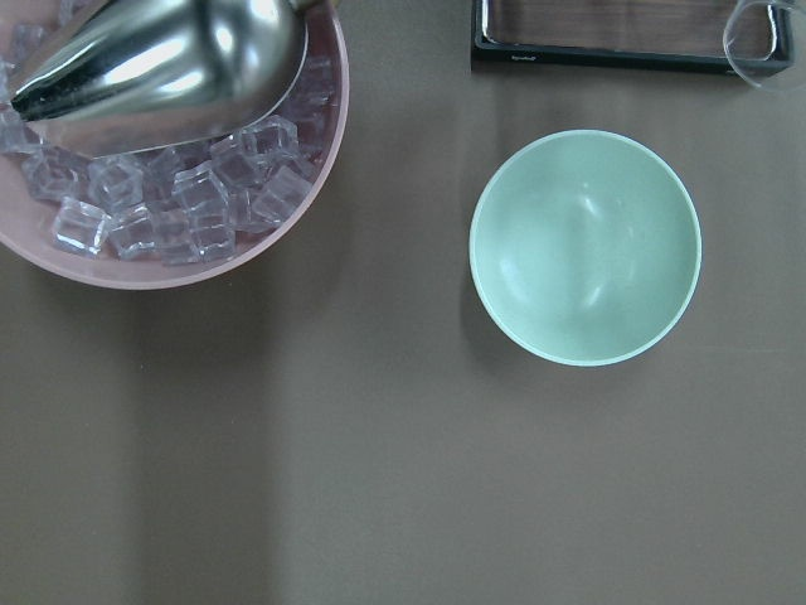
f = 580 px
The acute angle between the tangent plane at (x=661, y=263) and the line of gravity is 29°.
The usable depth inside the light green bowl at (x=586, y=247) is 1.8 in.
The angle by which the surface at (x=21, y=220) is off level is 71°.
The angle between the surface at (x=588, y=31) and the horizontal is 2°.
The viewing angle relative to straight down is 4°.
